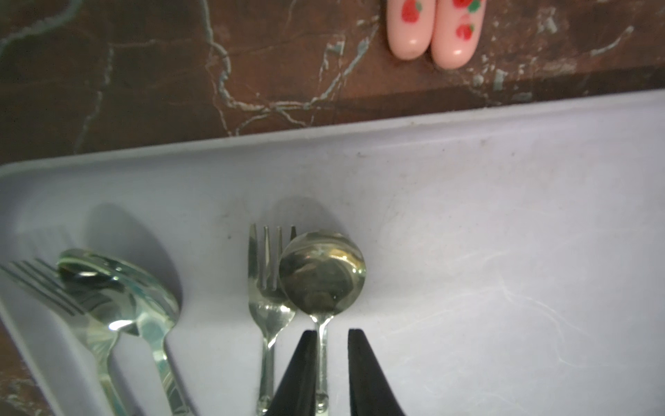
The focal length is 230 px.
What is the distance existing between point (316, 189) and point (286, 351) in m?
0.08

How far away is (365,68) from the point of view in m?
0.09

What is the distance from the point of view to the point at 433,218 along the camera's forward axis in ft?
0.33

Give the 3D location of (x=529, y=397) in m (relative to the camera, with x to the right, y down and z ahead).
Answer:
(0.111, 0.100, 0.130)

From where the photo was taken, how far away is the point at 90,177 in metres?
0.09

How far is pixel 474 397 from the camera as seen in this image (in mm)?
130

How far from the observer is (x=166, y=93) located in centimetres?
9.0

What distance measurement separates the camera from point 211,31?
85mm

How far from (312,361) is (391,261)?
5.1cm

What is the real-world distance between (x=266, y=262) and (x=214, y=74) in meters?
0.07

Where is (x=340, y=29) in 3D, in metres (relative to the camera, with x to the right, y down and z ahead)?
(0.003, -0.061, 0.086)

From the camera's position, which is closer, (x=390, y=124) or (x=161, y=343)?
(x=390, y=124)

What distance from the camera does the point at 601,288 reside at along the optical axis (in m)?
0.11

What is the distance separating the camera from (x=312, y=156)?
94 millimetres

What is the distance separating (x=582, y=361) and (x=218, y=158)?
206mm

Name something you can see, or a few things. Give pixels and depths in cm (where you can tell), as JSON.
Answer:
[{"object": "fork", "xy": [268, 281], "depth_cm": 10.6}, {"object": "spoon", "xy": [321, 274]}]

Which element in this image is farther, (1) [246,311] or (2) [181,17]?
(1) [246,311]
